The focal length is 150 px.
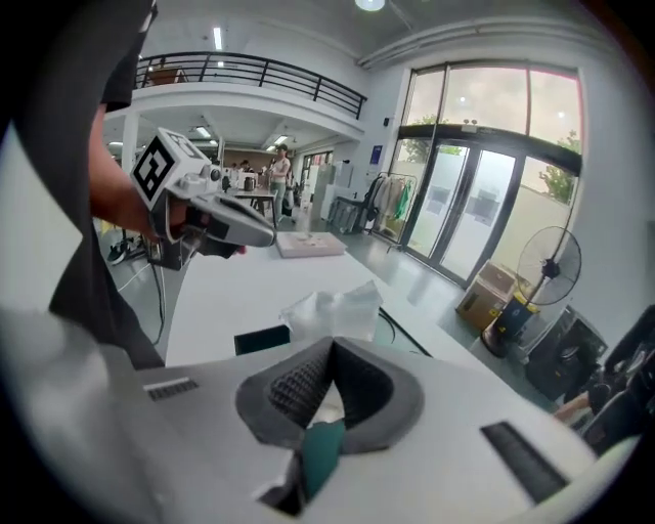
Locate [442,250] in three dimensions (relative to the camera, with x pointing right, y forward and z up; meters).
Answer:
(2.104, 2.584, 0.169)

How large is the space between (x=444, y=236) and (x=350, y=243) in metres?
1.851

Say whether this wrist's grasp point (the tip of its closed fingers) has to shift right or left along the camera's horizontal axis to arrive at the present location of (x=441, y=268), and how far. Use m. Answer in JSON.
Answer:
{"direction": "right", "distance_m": 2.124}

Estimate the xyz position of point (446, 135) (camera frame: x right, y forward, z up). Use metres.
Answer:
(2.160, 2.036, 2.341)

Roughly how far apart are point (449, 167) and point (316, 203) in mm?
3834

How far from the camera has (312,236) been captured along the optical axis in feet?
2.196

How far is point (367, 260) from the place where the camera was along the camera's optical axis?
257.0 cm

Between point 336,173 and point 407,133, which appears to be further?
point 336,173

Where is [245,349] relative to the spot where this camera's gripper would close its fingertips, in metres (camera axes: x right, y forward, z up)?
(-0.125, 0.089, -0.084)

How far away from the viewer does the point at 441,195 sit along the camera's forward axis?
246.4 cm

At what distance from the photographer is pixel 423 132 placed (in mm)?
2401

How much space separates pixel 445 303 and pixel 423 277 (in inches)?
24.55

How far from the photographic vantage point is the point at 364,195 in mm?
3745

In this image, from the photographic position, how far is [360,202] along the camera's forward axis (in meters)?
3.609

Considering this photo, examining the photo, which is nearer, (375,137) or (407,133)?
(407,133)

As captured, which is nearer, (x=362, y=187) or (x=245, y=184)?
(x=245, y=184)

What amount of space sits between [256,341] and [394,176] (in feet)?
12.435

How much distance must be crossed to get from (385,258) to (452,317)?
1.516 meters

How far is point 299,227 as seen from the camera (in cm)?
341.9

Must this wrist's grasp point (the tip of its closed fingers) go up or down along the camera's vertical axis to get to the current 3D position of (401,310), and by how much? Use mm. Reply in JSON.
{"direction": "down", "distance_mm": 99}

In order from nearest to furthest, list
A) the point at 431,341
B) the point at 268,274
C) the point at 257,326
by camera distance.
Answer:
the point at 257,326
the point at 431,341
the point at 268,274

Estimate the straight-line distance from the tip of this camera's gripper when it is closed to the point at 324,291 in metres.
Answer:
0.325

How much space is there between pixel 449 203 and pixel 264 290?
10.720 feet

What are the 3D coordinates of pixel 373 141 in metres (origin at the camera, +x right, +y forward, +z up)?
(1.012, 3.251, 2.943)

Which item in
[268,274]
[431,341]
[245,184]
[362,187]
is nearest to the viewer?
[431,341]

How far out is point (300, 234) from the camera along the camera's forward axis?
0.658 metres

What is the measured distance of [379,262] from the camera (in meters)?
2.587
